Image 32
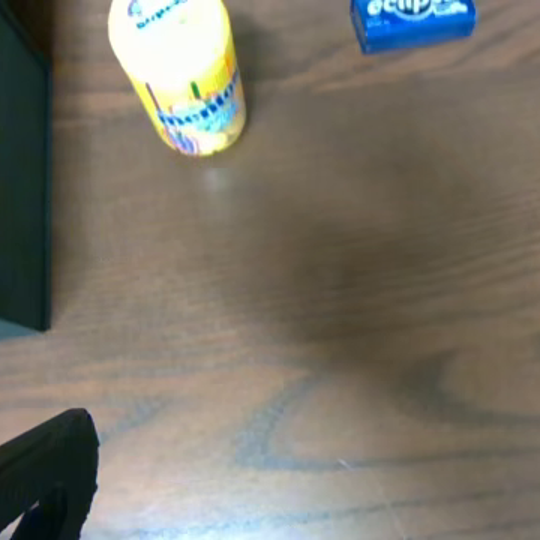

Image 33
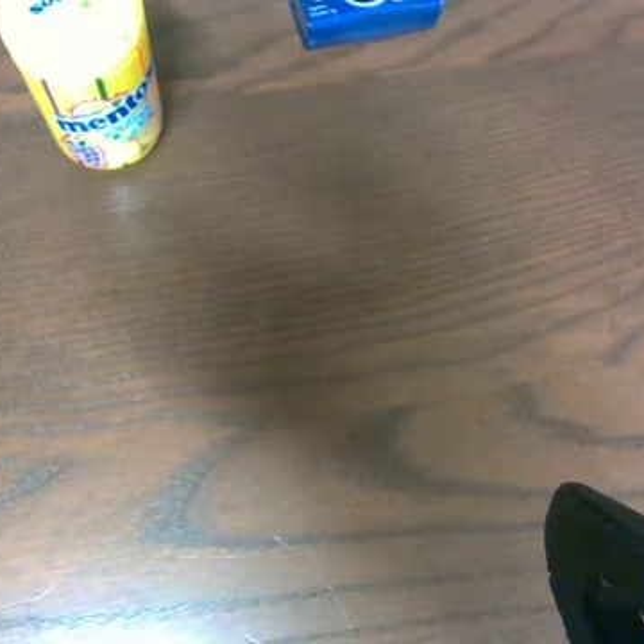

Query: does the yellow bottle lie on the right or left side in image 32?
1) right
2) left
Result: 2) left
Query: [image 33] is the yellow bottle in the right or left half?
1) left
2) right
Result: 1) left
